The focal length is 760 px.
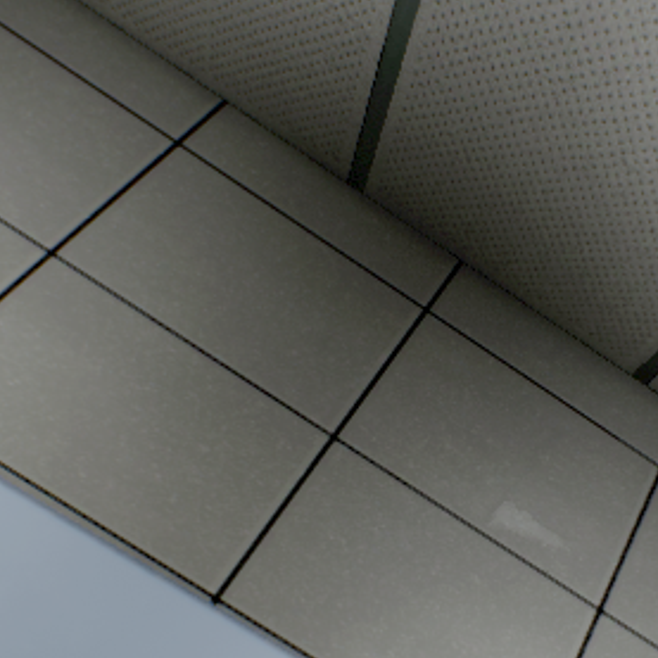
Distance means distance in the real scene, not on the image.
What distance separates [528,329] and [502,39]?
2.60 ft

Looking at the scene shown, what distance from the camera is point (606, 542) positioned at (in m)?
1.88

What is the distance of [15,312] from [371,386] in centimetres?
85

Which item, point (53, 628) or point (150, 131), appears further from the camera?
point (150, 131)

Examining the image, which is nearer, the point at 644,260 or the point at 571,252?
the point at 644,260

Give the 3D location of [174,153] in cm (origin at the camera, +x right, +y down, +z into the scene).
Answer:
(-39, -45, 230)

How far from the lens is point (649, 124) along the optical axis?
165 cm

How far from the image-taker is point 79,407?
73.2 inches

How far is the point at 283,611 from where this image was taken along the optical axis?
5.48 feet

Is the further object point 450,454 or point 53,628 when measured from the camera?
point 450,454

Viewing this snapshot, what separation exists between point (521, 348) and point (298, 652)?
106 centimetres

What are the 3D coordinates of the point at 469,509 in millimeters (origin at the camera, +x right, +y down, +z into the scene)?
(360, 463, 1870)

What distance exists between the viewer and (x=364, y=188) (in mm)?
2330

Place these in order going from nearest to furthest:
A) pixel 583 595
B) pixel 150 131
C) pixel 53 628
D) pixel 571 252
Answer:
pixel 53 628, pixel 583 595, pixel 571 252, pixel 150 131

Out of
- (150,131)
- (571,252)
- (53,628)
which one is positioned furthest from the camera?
(150,131)

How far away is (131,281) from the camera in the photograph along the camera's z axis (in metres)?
2.06

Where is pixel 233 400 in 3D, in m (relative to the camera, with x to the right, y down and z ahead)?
(-0.22, 0.19, 1.93)

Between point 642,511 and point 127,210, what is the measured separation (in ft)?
5.21

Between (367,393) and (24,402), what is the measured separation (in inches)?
31.0

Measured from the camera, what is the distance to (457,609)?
1726mm

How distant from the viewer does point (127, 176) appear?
2228 millimetres

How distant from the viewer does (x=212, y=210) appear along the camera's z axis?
87.5 inches

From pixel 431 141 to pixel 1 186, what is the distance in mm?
1071
